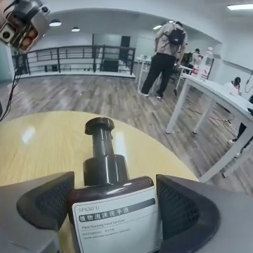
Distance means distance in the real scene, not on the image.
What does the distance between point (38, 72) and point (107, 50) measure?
10.034 feet

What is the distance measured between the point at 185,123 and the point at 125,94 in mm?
1418

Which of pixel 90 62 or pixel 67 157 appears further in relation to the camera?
pixel 90 62

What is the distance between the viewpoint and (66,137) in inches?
9.44

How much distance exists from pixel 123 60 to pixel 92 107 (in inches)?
125.53

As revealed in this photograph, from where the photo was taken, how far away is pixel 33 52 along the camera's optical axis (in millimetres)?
2863

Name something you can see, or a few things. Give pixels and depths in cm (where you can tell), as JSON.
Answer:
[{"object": "round yellow table", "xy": [30, 143], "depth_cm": 20.2}, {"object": "dark brown pump bottle", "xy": [114, 221]}]

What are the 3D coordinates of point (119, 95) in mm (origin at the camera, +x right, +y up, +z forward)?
(-160, 688, 2323)

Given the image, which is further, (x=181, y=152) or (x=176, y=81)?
(x=176, y=81)

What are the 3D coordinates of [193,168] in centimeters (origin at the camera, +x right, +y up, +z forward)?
(77.0, -48.5, 111.3)

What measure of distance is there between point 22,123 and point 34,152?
0.452 ft

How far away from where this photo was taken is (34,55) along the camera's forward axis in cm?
296.5

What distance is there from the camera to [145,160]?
236 mm

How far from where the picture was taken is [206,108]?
1346 millimetres

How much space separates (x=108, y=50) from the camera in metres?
3.522

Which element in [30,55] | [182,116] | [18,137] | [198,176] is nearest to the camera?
[18,137]

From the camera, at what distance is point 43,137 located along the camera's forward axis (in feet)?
0.738

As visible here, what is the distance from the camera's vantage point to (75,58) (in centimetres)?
340.8
